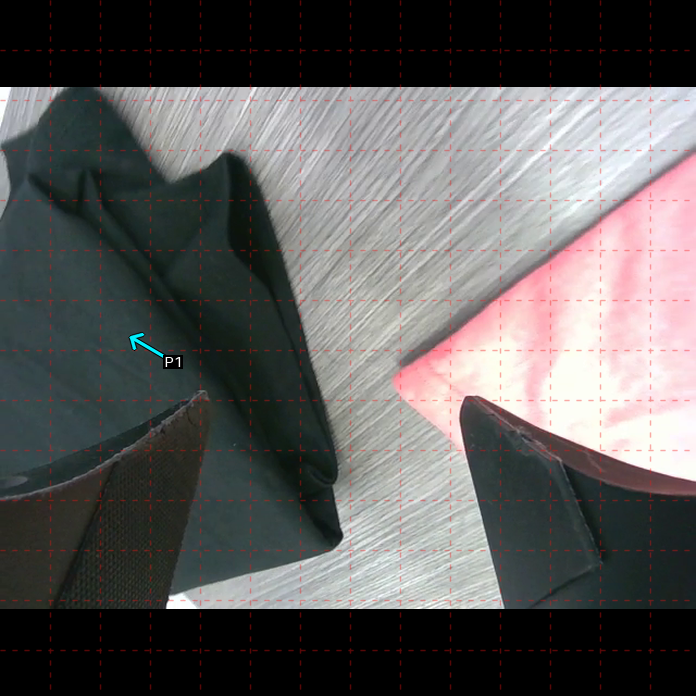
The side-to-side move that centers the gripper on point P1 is 9 cm left.
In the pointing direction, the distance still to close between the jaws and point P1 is 4 cm.
